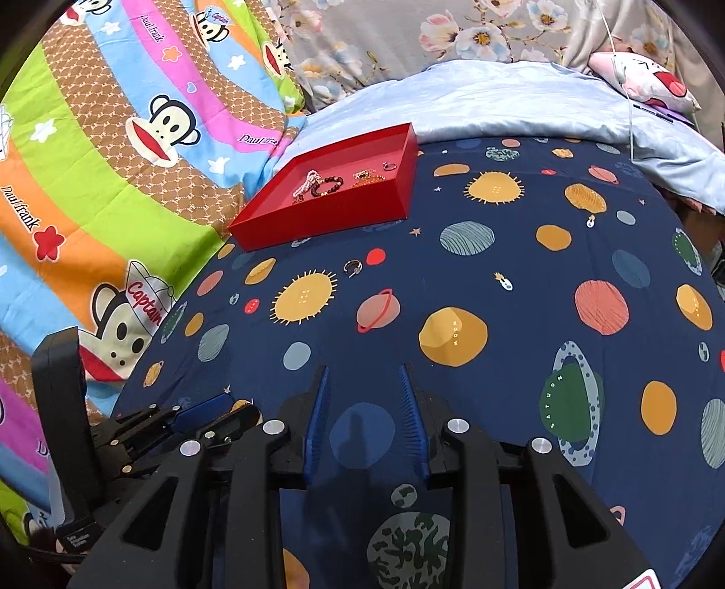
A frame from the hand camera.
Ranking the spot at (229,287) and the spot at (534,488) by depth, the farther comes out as the spot at (229,287).
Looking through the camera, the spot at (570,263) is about 17.6 centimeters away.
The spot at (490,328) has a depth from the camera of 17.1 centimeters.
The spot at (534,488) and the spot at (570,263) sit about 18.9 centimeters from each other.
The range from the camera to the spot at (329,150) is 46.0 centimeters.
